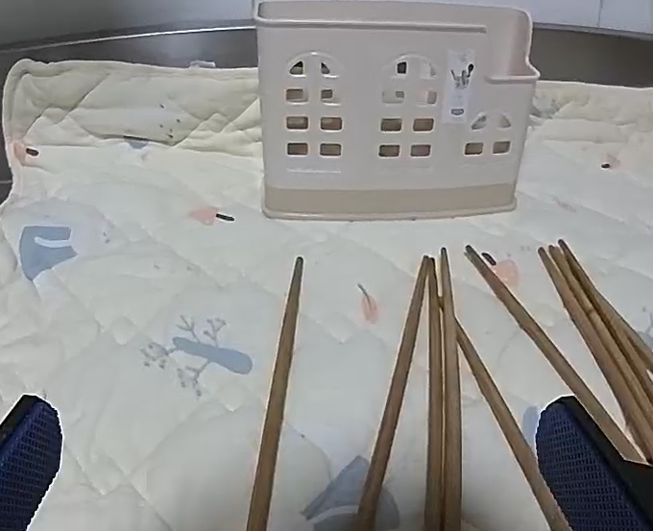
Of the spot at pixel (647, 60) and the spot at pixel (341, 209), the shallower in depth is the spot at pixel (341, 209).
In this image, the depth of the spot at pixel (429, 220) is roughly 0.422 meters.
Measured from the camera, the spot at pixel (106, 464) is 0.249 meters away.
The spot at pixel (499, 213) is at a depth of 0.432 meters.
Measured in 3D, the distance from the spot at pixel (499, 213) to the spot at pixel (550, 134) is 0.137 meters.
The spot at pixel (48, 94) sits 0.418 meters from the camera.
